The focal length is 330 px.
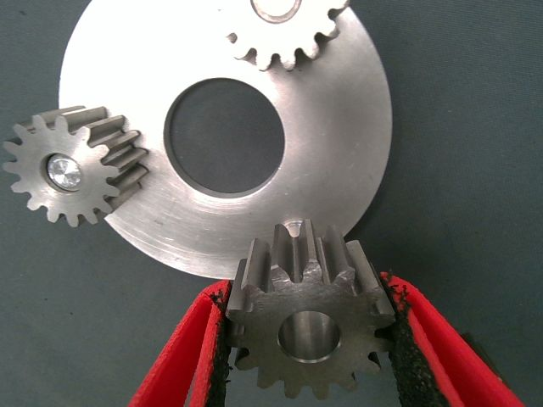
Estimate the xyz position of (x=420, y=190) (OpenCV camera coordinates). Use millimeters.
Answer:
(66, -4, 149)

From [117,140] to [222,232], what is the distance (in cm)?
6.0

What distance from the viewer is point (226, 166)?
0.144 meters

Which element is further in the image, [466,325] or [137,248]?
[466,325]

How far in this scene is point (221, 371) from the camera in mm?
73

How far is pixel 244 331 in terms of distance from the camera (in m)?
0.079

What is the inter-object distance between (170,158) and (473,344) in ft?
0.603

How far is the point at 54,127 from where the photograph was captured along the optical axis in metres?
0.109

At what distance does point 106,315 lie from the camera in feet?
0.593

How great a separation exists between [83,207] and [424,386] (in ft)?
0.386

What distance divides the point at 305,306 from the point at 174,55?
102 mm

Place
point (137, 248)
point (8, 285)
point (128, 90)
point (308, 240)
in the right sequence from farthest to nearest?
1. point (8, 285)
2. point (137, 248)
3. point (128, 90)
4. point (308, 240)

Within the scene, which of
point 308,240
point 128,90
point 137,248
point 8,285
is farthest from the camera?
point 8,285

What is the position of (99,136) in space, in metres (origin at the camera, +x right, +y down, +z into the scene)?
(-0.063, -0.022, 0.114)

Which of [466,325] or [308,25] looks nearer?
[308,25]

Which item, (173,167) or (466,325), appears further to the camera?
(466,325)

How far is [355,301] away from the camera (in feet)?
0.248

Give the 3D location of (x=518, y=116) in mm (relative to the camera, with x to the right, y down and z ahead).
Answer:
(103, -35, 138)

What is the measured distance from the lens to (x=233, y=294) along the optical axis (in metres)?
0.081

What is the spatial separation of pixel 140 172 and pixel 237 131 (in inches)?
1.71

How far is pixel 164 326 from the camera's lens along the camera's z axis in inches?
7.16

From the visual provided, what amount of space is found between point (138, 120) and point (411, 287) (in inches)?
4.57

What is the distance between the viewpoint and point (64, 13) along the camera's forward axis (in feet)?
0.406
